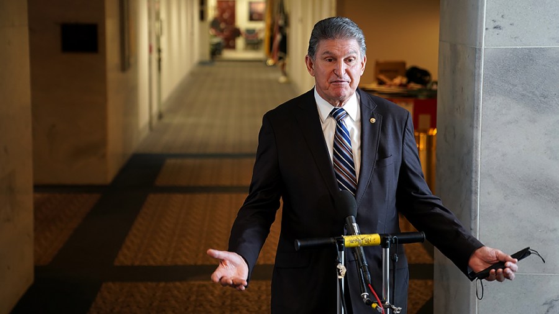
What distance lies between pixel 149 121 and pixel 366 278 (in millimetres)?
10781

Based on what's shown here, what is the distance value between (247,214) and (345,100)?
1.63 ft

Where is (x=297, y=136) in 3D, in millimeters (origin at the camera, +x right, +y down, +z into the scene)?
(61, -69, 2633)

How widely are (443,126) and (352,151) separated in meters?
1.05

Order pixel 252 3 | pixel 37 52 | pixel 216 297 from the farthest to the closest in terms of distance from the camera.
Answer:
pixel 252 3, pixel 37 52, pixel 216 297

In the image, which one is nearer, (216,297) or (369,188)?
(369,188)

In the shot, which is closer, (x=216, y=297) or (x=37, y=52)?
(x=216, y=297)

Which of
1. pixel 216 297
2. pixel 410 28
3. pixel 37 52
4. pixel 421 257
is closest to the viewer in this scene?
pixel 216 297

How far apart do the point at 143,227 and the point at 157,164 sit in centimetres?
284

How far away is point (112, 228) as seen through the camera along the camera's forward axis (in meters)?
6.85

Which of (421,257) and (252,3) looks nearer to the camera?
(421,257)

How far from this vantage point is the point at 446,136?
3488mm

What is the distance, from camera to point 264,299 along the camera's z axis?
5.11m

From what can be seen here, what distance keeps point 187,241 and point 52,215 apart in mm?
1598

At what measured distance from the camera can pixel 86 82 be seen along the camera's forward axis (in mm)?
8195

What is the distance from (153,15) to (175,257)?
773cm

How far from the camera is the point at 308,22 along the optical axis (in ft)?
48.8

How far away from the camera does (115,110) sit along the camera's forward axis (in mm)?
8852

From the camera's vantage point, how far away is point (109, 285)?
5387 millimetres

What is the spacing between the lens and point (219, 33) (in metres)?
35.4

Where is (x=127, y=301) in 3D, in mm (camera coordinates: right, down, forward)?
(-969, 921, 5086)

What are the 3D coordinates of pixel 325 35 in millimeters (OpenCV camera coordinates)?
(144, -377, 2473)

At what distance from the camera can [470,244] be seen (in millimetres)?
2525
